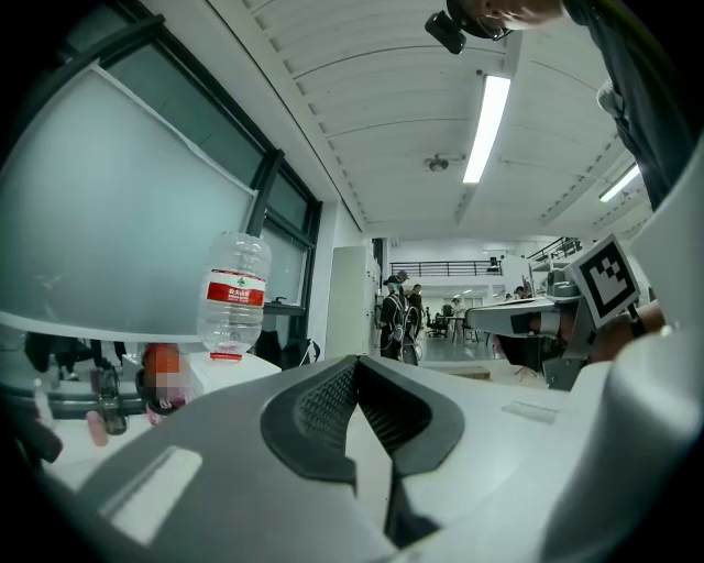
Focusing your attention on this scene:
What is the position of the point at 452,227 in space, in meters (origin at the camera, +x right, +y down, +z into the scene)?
(1.845, -0.979, 2.792)

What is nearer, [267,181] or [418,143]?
[267,181]

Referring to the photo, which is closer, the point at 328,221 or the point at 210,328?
the point at 210,328

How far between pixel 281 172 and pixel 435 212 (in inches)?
97.49

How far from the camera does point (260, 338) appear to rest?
1462 mm

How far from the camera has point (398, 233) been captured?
3.020 meters

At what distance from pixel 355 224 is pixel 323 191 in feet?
3.224

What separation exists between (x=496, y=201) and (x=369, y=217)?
7.204ft

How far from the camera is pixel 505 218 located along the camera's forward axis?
233.0cm

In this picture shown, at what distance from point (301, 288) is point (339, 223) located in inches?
37.83

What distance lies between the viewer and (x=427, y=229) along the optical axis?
9.533 feet

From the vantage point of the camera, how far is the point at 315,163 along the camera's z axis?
1516 millimetres

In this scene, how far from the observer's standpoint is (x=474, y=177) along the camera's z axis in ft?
4.548

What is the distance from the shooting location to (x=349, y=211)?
2.512 meters

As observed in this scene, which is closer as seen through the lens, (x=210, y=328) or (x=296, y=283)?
(x=210, y=328)

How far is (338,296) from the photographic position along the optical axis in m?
1.783

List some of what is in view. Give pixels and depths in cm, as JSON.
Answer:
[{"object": "bottle", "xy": [230, 299], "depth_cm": 44.2}]

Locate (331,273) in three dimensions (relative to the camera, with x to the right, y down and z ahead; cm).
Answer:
(-25.9, -6.5, 186.7)
